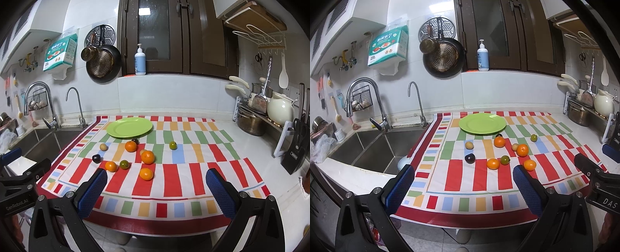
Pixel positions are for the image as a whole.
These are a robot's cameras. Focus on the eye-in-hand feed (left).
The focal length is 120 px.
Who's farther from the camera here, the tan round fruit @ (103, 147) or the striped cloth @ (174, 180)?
the tan round fruit
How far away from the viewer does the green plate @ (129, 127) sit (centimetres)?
roughly 56 centimetres
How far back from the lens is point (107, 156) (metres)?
roughly 0.38 metres
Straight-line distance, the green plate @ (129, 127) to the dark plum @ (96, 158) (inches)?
roughly 10 inches
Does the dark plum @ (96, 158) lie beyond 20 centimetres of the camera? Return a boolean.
true
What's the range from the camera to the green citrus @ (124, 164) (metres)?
roughly 0.32 metres
